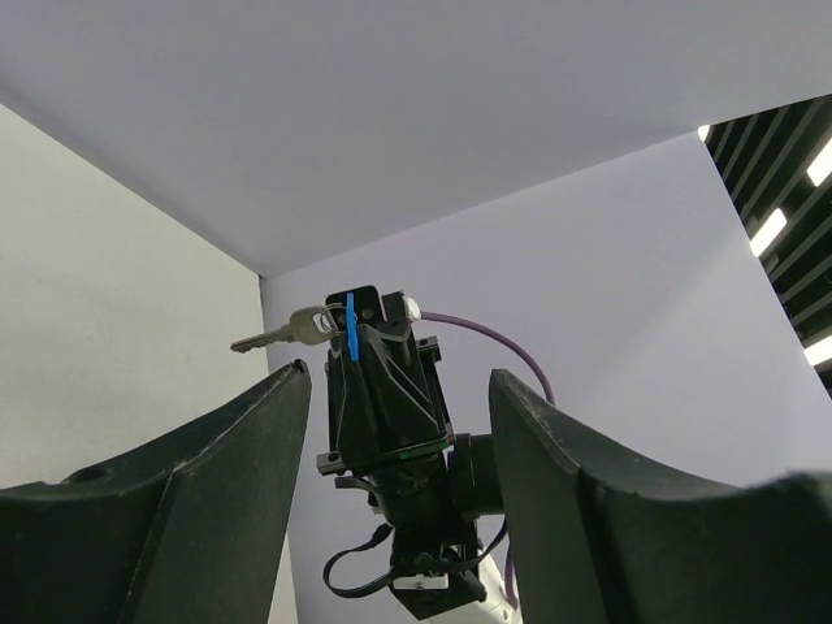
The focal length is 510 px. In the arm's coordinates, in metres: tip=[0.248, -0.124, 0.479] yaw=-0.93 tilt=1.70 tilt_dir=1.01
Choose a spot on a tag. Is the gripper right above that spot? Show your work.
Tag: pixel (352, 326)
Spot straight below the gripper: left of the image
Gap right in the image ≈ 0.016 m
Gap up in the image ≈ 0.075 m
Image right, in the arm's axes = (cos(yaw), sin(yaw)) = (cos(-0.93), sin(-0.93)) = (0.598, -0.802)
Image up, in the arm's axes = (-sin(yaw), cos(yaw)) = (0.802, 0.598)
Move = gap right × image right + gap up × image up = 0.016 × (0.598, -0.802) + 0.075 × (0.802, 0.598) = (0.070, 0.032) m
Target = tip + move = (0.248, -0.124) + (0.070, 0.032) = (0.318, -0.092) m
Distance to move = √(0.070² + 0.032²) = 0.077 m
Lined up (within 0.02 m)? 0.077 ≥ 0.02, so no
